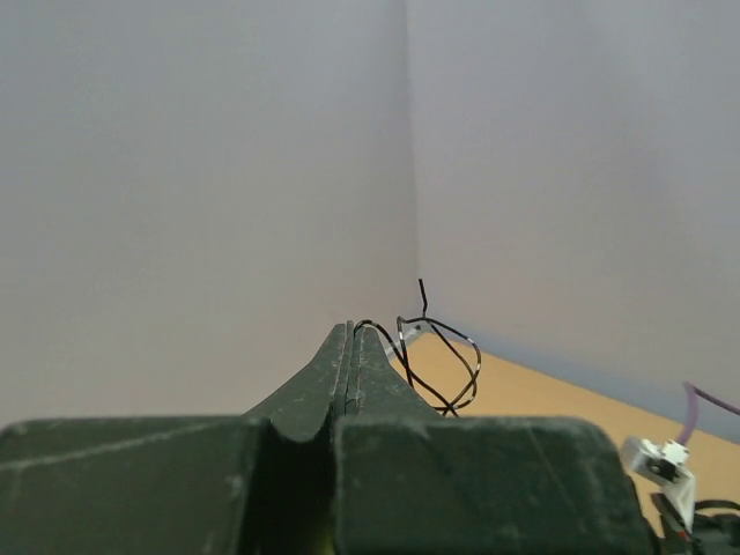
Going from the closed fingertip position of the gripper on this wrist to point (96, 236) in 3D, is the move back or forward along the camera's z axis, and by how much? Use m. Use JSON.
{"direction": "forward", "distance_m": 0.387}

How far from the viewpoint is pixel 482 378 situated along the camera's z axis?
968 mm

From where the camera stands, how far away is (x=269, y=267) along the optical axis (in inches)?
29.61

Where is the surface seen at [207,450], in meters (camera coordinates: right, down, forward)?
(-0.012, 0.012, 0.033)

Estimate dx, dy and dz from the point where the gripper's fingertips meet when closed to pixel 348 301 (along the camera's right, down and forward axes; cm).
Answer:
(-4.5, 1.9, 78.3)

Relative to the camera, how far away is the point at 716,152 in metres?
0.649

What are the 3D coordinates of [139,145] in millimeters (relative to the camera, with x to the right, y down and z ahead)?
(-286, -170, 548)

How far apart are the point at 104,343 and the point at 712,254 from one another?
89.4cm

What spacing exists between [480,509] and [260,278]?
73.9 centimetres

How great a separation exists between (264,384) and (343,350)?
73.6 cm

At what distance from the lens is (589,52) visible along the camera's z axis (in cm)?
70.4

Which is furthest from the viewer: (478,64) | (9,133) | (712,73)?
(478,64)

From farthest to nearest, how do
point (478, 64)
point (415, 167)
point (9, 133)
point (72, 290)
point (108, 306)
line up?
point (415, 167)
point (478, 64)
point (108, 306)
point (72, 290)
point (9, 133)

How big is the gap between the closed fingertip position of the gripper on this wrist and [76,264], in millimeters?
513

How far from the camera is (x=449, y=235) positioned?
101.5 centimetres

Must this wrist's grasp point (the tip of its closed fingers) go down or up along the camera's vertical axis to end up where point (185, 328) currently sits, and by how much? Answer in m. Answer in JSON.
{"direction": "down", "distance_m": 0.049}

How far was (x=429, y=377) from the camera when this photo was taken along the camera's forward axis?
986 millimetres

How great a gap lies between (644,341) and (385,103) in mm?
657

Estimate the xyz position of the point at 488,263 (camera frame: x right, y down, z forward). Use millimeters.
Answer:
(249, -45, 978)

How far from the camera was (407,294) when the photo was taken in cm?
110.1

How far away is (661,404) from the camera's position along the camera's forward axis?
0.842 m

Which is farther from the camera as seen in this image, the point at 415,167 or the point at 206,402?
the point at 415,167

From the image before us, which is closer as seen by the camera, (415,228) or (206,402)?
(206,402)

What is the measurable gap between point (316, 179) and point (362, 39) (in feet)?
0.841

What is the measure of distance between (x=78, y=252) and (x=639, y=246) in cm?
83.9

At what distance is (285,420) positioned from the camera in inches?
2.91
